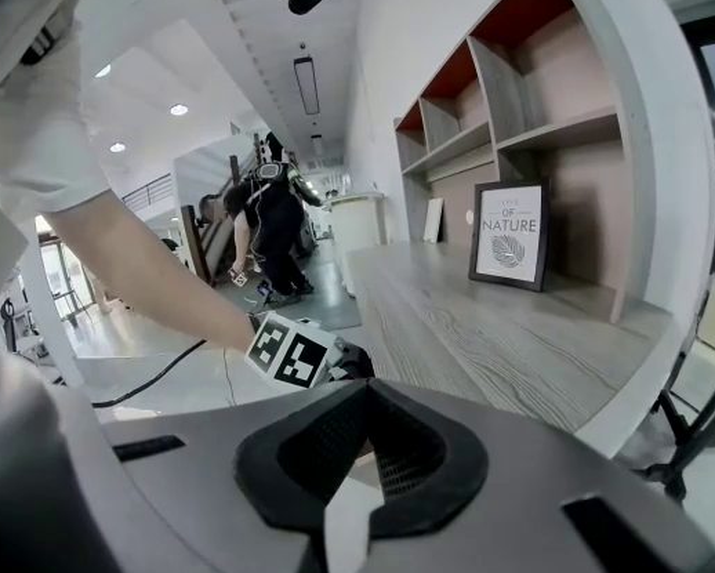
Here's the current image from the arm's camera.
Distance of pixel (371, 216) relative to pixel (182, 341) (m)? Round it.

1.78

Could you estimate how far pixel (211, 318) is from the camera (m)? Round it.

0.24

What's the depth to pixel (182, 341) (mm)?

1352

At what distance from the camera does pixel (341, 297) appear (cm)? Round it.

179

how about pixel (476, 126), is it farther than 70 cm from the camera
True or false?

false

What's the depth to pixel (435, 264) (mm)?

579

